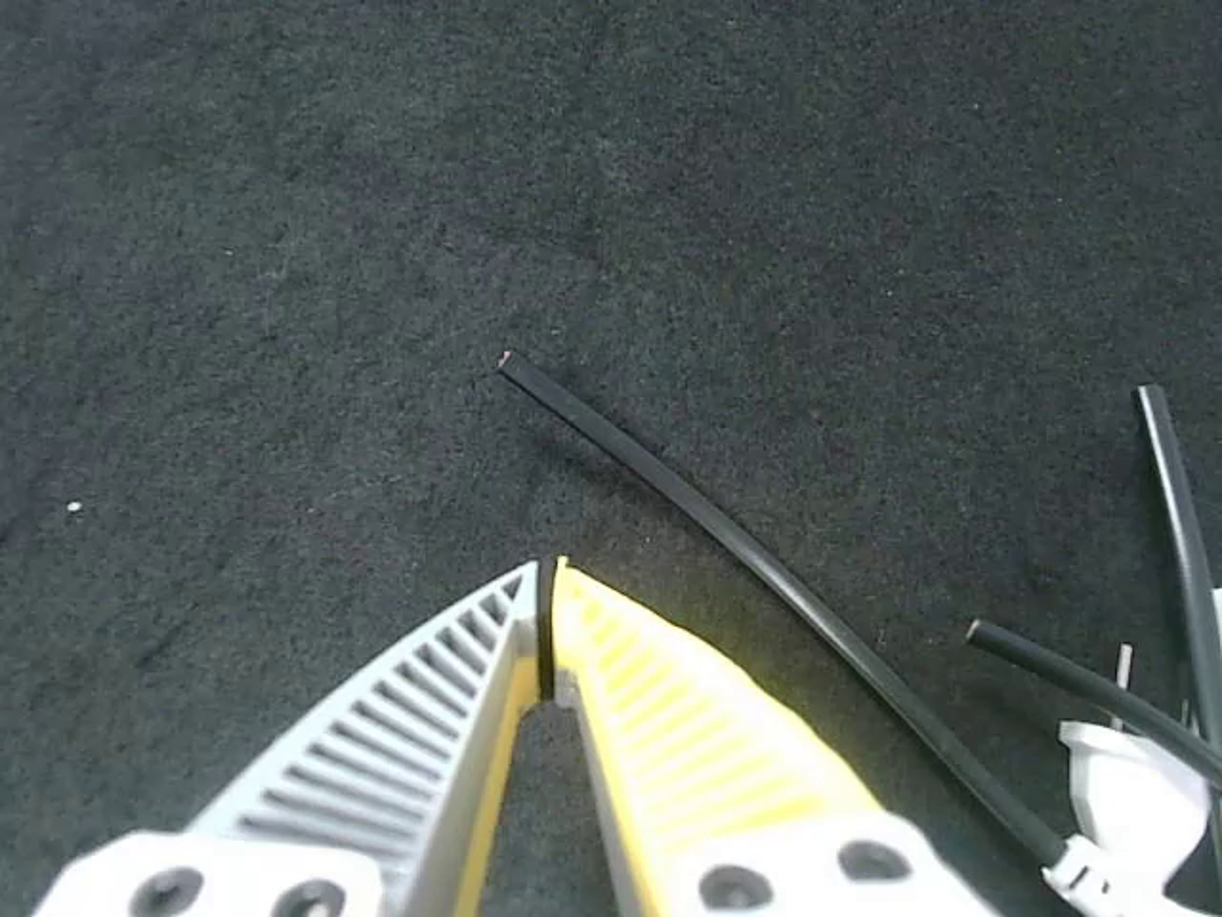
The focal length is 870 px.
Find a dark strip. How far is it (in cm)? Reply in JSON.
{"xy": [613, 440], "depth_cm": 17.6}
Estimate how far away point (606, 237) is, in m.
0.195
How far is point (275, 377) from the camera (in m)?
0.183
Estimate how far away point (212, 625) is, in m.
0.165
